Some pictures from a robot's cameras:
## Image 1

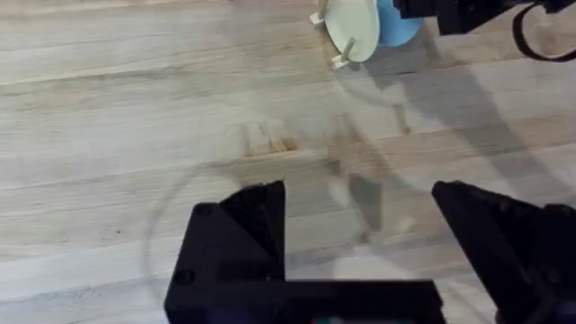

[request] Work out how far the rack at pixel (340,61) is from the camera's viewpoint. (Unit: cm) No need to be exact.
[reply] Close to 46cm.
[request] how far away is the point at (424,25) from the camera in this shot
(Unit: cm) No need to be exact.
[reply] Roughly 48cm.
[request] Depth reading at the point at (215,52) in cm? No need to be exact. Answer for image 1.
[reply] Close to 46cm.
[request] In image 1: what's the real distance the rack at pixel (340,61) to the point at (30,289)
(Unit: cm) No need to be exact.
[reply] Around 50cm.
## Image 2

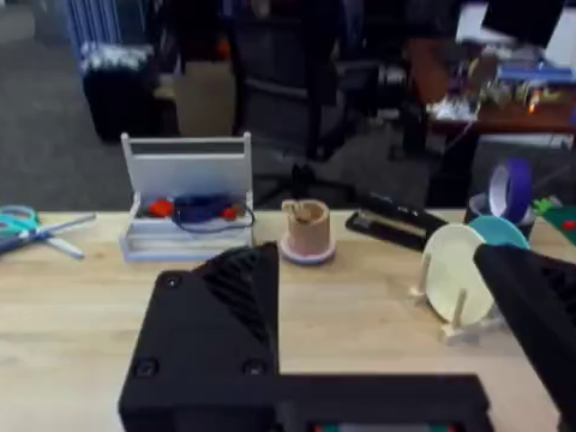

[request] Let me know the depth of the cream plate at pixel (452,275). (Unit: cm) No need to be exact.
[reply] 51cm, roughly.
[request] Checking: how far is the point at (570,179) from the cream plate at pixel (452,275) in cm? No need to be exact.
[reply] About 278cm, straight-line.
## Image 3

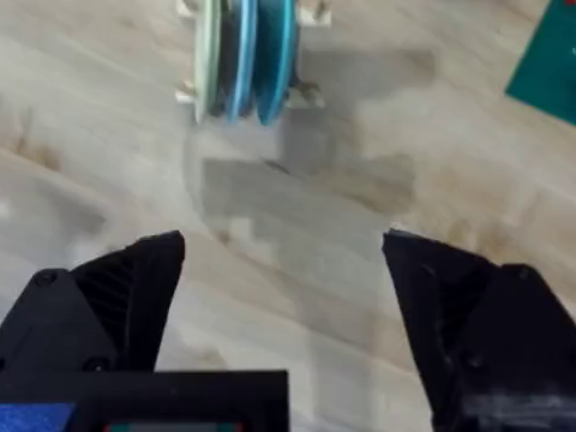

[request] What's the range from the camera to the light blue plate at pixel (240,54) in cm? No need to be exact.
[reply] Estimated at 28cm.
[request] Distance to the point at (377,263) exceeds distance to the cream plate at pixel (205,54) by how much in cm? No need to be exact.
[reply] Just about 16cm.
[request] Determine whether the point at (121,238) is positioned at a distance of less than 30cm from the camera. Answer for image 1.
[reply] no
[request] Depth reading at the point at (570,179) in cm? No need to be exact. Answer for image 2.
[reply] Roughly 277cm from the viewpoint.
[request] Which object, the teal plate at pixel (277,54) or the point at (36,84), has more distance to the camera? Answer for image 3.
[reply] The point at (36,84).
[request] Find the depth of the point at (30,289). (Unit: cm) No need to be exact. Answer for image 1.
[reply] The point at (30,289) sits about 42cm away.
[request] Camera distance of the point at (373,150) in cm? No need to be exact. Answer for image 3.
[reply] I'd say 40cm.
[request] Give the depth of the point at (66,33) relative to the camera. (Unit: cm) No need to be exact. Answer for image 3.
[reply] Depth: 36cm.
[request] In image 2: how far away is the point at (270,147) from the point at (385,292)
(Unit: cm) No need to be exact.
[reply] It's about 163cm.
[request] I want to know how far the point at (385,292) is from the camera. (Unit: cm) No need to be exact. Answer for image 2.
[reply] It's about 57cm away.
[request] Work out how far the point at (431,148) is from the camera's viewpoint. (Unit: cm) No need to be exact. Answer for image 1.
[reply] Close to 47cm.
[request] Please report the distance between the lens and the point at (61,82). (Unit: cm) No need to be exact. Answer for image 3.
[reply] I'd say 37cm.
